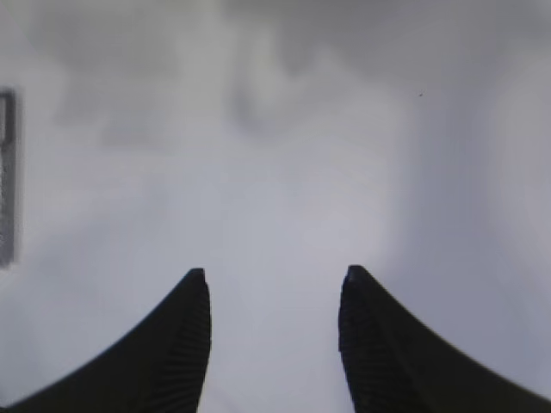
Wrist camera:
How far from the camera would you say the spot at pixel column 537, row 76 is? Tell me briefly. I'd estimate 0.236 m.
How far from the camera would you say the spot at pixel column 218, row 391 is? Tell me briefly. I'd estimate 0.330 m.
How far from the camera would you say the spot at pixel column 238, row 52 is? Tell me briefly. I'd estimate 0.261 m.
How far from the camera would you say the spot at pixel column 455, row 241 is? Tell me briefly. I'd estimate 0.267 m.
